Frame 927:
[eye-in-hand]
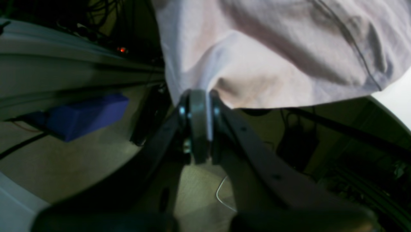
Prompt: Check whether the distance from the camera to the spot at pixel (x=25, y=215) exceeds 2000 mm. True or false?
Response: false

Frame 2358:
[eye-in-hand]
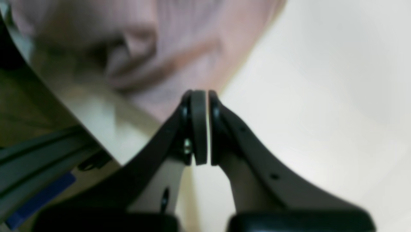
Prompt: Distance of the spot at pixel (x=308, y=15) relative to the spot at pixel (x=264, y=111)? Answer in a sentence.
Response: The 3D distance between the spot at pixel (x=264, y=111) and the spot at pixel (x=308, y=15) comes to 112 mm.

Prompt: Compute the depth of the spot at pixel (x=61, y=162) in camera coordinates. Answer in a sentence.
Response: From the lens, the spot at pixel (x=61, y=162) is about 255 mm away.

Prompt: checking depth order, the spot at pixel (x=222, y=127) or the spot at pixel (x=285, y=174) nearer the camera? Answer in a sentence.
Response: Of the spot at pixel (x=222, y=127) and the spot at pixel (x=285, y=174), nearest the camera position is the spot at pixel (x=285, y=174).

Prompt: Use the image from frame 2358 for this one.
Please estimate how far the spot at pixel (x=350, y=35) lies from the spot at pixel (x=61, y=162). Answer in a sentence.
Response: The actual distance between the spot at pixel (x=350, y=35) and the spot at pixel (x=61, y=162) is close to 411 mm.

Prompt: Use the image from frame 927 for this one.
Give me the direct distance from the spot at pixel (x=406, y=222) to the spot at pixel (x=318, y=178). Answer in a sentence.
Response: The Euclidean distance from the spot at pixel (x=406, y=222) to the spot at pixel (x=318, y=178) measures 425 mm.

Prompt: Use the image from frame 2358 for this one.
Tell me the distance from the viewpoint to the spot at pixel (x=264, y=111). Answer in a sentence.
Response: The estimated depth of the spot at pixel (x=264, y=111) from the camera is 196 mm.

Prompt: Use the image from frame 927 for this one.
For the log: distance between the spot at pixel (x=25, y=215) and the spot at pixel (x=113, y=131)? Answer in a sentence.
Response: In the real scene, the spot at pixel (x=25, y=215) and the spot at pixel (x=113, y=131) are separated by 713 mm, point to point.

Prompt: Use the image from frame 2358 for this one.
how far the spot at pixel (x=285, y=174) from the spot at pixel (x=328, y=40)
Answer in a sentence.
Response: Taking depth into account, the spot at pixel (x=285, y=174) and the spot at pixel (x=328, y=40) are 201 mm apart.

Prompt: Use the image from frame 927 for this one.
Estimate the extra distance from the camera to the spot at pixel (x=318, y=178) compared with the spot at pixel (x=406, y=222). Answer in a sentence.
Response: Along the optical axis, the spot at pixel (x=318, y=178) is offset behind the spot at pixel (x=406, y=222) by 422 mm.

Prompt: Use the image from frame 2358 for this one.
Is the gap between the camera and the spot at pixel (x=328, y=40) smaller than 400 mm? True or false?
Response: true

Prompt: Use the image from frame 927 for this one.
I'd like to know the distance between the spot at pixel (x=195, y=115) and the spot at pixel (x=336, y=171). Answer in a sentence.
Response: The Euclidean distance from the spot at pixel (x=195, y=115) to the spot at pixel (x=336, y=171) measures 1151 mm.

